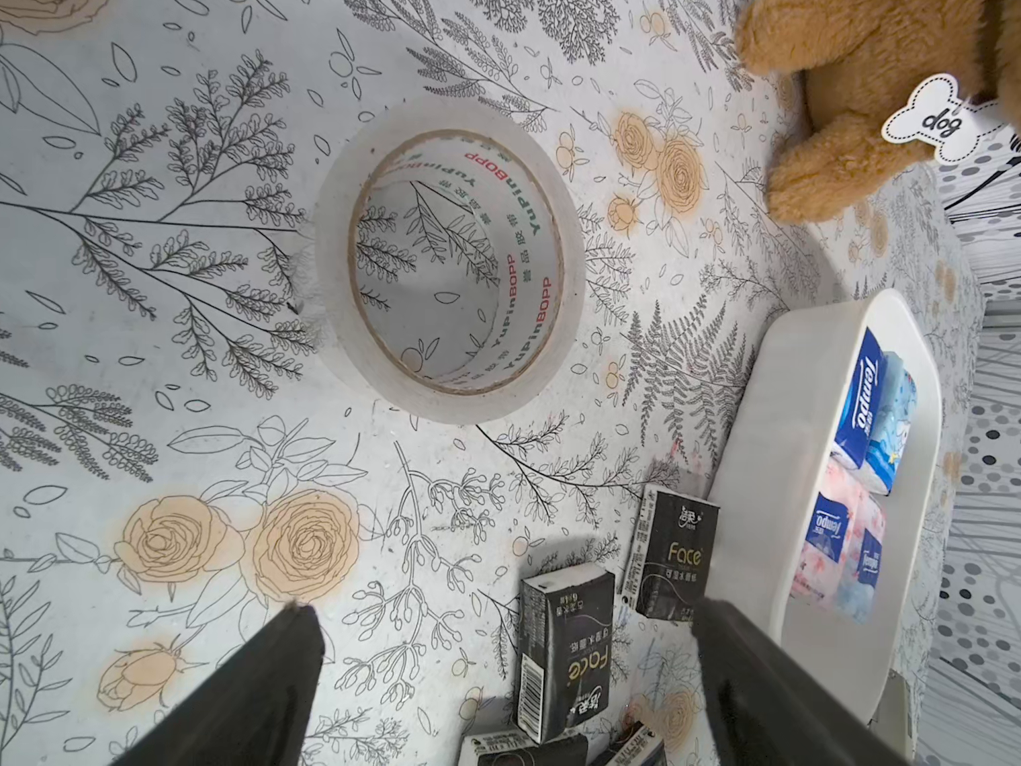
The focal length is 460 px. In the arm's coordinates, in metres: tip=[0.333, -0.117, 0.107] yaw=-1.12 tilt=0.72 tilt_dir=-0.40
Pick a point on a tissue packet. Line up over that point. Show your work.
Tissue packet: at (855, 596)
Where the gripper would land: (360, 500)
Error right in the image ~ 0.277 m
Error up in the image ~ -0.084 m
Image right, in the arm's axes = (cos(yaw), sin(yaw)) = (cos(-1.12), sin(-1.12)) = (0.436, -0.900)
Image up, in the arm's axes = (-sin(yaw), cos(yaw)) = (0.900, 0.436)
Move = error right * image right + error up * image up = 0.277 * (0.436, -0.900) + (-0.084) * (0.900, 0.436) = (0.045, -0.286) m
Goal = tip + move = (0.333, -0.117) + (0.045, -0.286) = (0.378, -0.403) m
Distance to move = sqrt(0.045**2 + (-0.286)**2) = 0.290 m
Already lined up (within 0.02 m)? 0.290 >= 0.02, so no
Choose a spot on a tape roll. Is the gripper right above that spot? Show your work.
Tape roll: at (447, 226)
Where the gripper would land: (360, 500)
Error right in the image ~ 0.037 m
Error up in the image ~ 0.103 m
Image right, in the arm's axes = (cos(yaw), sin(yaw)) = (cos(-1.12), sin(-1.12)) = (0.436, -0.900)
Image up, in the arm's axes = (-sin(yaw), cos(yaw)) = (0.900, 0.436)
Move = error right * image right + error up * image up = 0.037 * (0.436, -0.900) + 0.103 * (0.900, 0.436) = (0.109, 0.012) m
Goal = tip + move = (0.333, -0.117) + (0.109, 0.012) = (0.442, -0.105) m
Distance to move = sqrt(0.109**2 + 0.012**2) = 0.110 m
Lined up (within 0.02 m)? 0.110 >= 0.02, so no
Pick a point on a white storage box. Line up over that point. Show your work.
White storage box: at (788, 417)
Where the gripper would land: (360, 500)
Error right in the image ~ 0.243 m
Error up in the image ~ 0.017 m
Image right, in the arm's axes = (cos(yaw), sin(yaw)) = (cos(-1.12), sin(-1.12)) = (0.436, -0.900)
Image up, in the arm's axes = (-sin(yaw), cos(yaw)) = (0.900, 0.436)
Move = error right * image right + error up * image up = 0.243 * (0.436, -0.900) + 0.017 * (0.900, 0.436) = (0.121, -0.211) m
Goal = tip + move = (0.333, -0.117) + (0.121, -0.211) = (0.454, -0.328) m
Distance to move = sqrt(0.121**2 + (-0.211)**2) = 0.243 m
Already lined up (within 0.02 m)? 0.243 >= 0.02, so no
